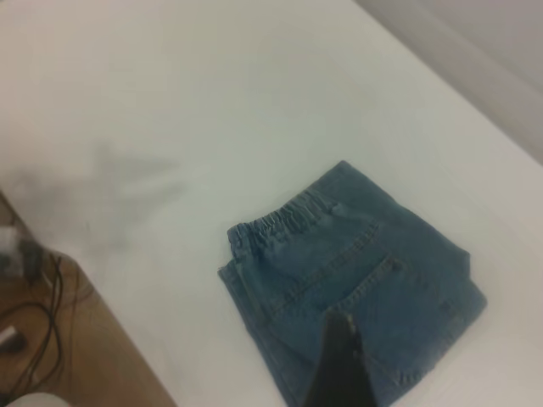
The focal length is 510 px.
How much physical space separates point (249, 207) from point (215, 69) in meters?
0.234

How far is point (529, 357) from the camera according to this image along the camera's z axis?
0.607 meters

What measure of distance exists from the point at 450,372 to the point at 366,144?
31.8 centimetres

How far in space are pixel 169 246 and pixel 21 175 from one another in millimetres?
223

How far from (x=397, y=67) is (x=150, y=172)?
16.02 inches

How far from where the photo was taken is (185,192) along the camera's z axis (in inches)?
27.06

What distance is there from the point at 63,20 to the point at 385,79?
1.649 ft

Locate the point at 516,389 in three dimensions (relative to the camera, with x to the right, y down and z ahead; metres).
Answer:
(0.282, 0.206, 0.589)

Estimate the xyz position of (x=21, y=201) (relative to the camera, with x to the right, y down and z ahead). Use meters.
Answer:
(-0.317, -0.009, 0.673)

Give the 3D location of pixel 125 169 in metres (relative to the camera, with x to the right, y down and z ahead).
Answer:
(-0.190, -0.053, 0.699)

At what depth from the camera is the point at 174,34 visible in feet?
2.632

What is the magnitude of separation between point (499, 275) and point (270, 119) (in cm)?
36.7

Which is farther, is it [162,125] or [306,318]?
[162,125]

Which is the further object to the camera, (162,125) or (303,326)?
(162,125)

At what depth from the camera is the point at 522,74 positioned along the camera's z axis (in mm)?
730

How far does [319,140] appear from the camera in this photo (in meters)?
0.732

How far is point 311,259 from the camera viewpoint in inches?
23.50

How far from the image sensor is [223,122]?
738 mm

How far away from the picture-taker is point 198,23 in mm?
815

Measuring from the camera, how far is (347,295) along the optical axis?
57.5 centimetres
